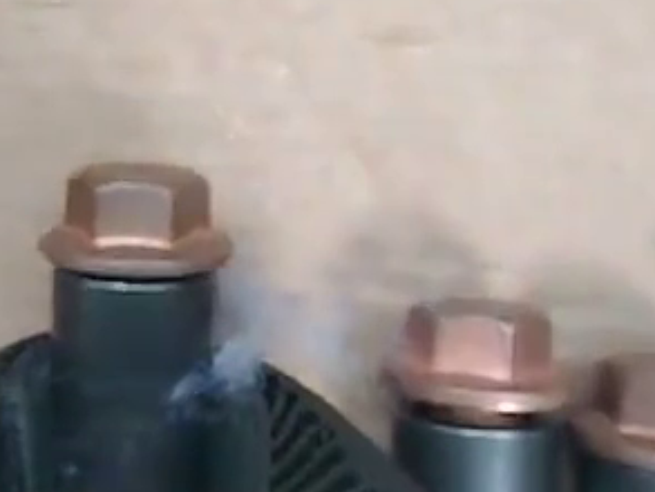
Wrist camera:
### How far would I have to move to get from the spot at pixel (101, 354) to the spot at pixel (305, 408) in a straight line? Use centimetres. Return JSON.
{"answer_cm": 2.3}

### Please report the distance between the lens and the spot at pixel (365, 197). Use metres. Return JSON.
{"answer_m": 0.137}

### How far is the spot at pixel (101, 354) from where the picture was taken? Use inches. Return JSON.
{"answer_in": 4.4}

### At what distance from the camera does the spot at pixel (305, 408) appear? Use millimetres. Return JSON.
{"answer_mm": 114}

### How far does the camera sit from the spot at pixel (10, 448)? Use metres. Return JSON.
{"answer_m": 0.110}

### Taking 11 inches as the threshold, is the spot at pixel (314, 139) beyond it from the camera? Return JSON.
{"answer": false}

